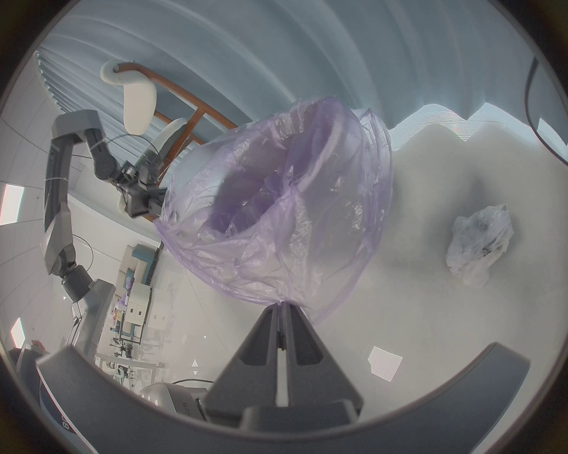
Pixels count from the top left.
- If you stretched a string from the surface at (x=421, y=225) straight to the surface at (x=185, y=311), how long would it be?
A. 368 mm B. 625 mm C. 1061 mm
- C
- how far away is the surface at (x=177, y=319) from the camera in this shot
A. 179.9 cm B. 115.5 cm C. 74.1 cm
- C
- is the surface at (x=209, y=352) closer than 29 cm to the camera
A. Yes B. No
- B
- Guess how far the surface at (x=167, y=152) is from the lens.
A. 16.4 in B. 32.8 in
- A
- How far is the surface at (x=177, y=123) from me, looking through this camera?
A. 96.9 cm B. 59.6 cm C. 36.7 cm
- C
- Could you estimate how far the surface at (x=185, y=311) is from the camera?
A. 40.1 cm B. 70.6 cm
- B
